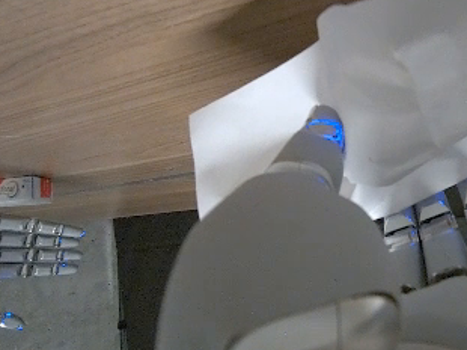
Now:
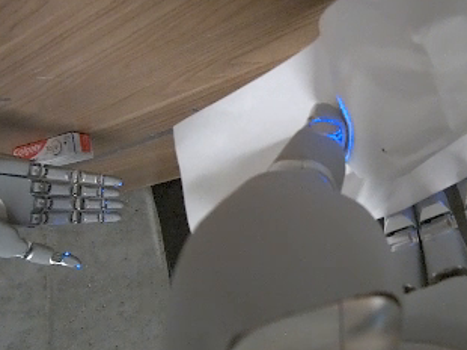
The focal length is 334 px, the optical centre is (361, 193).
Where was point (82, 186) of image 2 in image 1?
[37, 236]
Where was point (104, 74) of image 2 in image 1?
[77, 138]
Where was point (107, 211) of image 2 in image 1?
[63, 263]
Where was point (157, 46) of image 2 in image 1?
[138, 124]
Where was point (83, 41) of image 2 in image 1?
[59, 115]
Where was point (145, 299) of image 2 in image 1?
[88, 338]
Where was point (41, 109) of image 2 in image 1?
[1, 157]
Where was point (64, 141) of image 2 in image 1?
[22, 184]
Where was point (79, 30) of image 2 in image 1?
[56, 107]
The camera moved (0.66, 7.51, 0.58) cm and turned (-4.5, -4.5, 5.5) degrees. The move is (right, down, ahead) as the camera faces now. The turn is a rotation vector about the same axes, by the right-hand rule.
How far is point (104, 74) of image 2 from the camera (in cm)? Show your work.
In image 1: (77, 138)
Lens distortion: small, but non-square pixels can throw off triangulation
Depth by eye ~ 41.7 cm
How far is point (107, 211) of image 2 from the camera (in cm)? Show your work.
In image 1: (63, 263)
Lens distortion: small, but non-square pixels can throw off triangulation
Depth by eye ~ 56.8 cm
